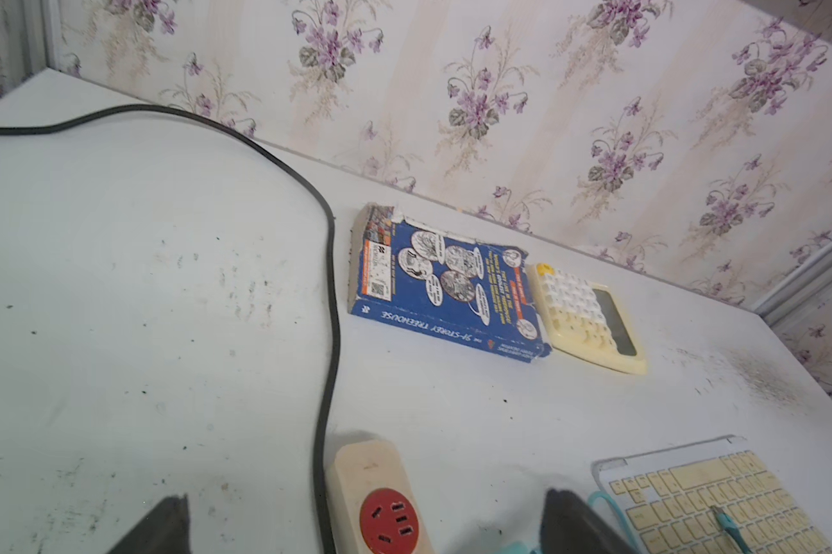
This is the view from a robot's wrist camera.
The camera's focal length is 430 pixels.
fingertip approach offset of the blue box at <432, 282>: 31cm.
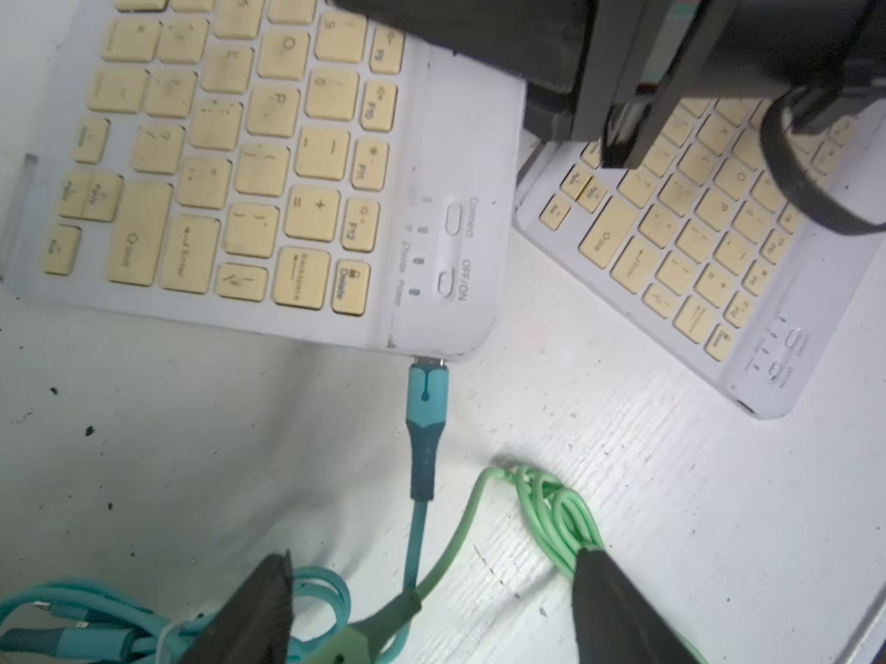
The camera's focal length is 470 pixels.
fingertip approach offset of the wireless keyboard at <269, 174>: 9cm.
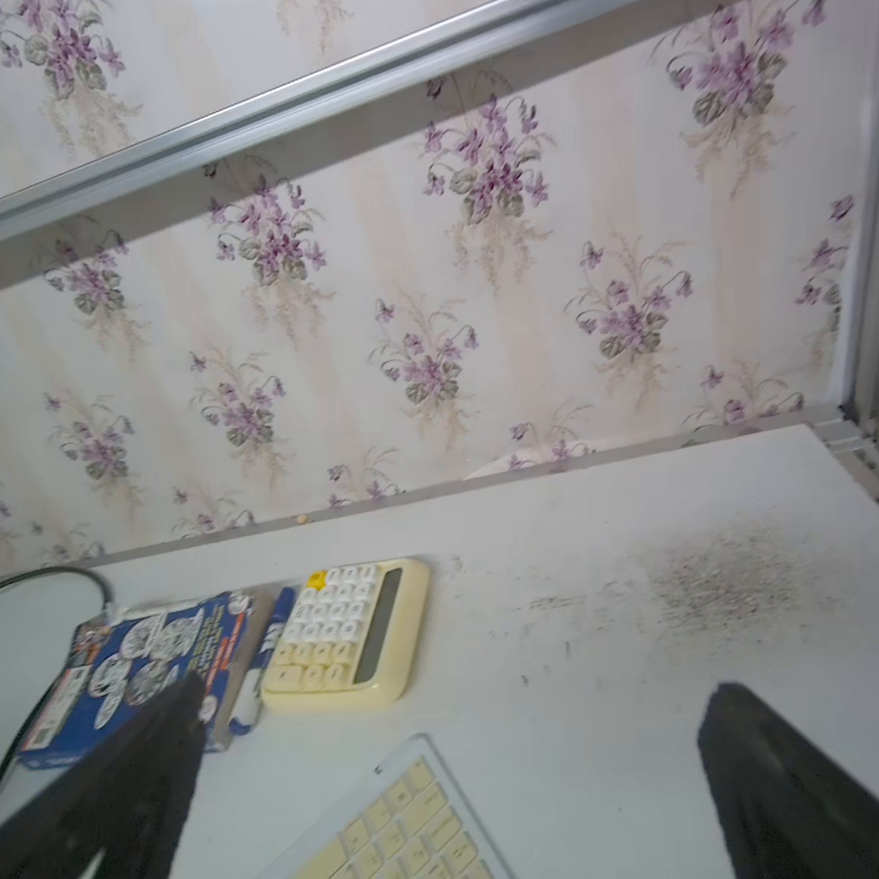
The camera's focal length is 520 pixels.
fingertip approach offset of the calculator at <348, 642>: 24cm.
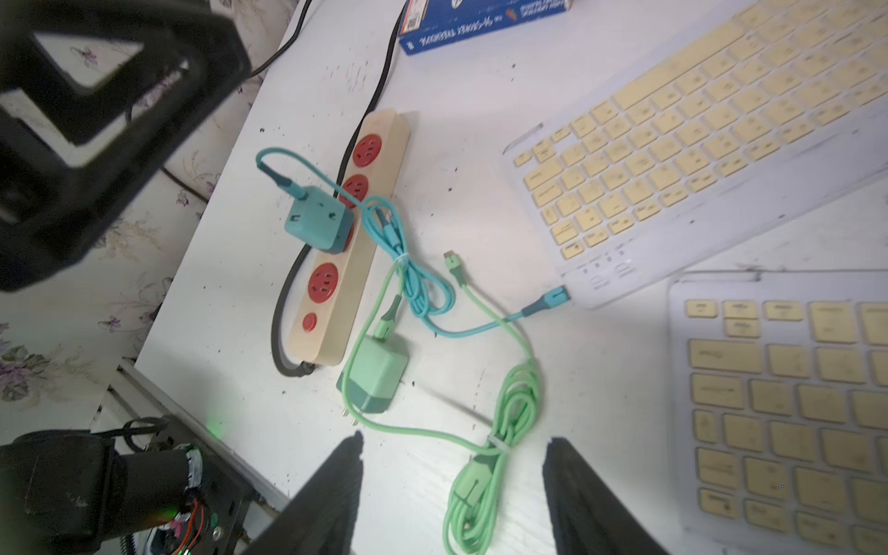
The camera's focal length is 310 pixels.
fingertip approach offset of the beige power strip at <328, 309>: 17cm.
